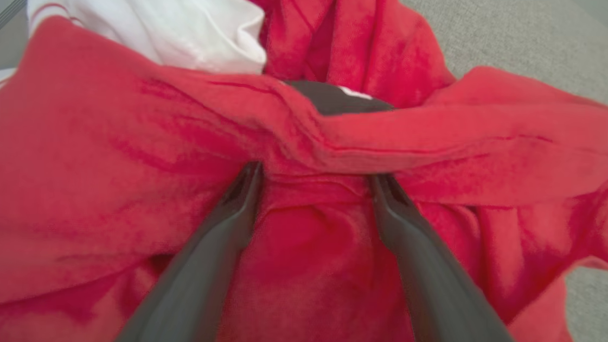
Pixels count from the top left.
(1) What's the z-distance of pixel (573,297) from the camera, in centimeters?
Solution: 11.9 cm.
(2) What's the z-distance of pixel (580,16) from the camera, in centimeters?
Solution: 17.2 cm.
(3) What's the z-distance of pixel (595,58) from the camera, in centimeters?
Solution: 15.9 cm.
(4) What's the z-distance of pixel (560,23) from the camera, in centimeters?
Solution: 16.3 cm.
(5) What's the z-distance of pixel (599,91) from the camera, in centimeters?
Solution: 15.0 cm.
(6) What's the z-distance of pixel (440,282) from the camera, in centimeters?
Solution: 6.5 cm.
